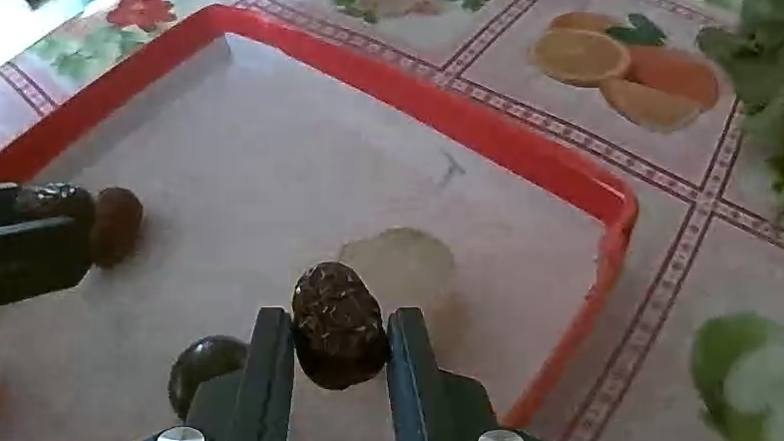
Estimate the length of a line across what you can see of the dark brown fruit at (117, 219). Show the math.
Real size ~ 2.8 cm
Edges: (113, 266), (121, 187)
Apparent size = sqrt((121 - 113)**2 + (266 - 187)**2) = 79 px
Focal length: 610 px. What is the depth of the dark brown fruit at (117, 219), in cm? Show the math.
Distance from the camera = focal length * real size / apparent size = 610 * 2.8 / 79 = 21.6 cm
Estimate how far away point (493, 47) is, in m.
0.270
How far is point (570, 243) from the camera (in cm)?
18.6
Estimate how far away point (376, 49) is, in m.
0.279
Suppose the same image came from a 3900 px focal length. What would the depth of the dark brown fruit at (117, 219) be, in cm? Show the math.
Distance from the camera = focal length * real size / apparent size = 3900 * 2.8 / 79 = 138.2 cm
